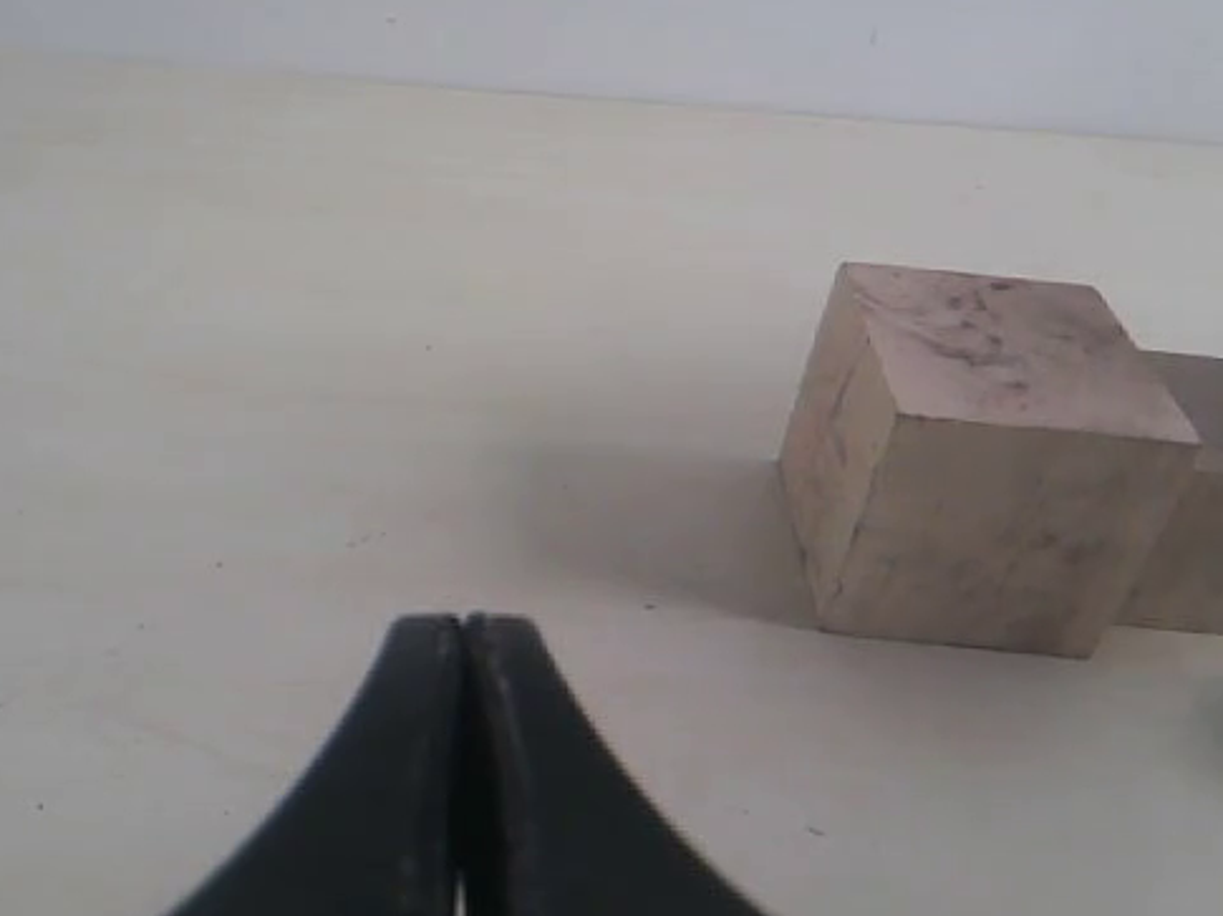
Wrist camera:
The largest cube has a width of 113 mm.
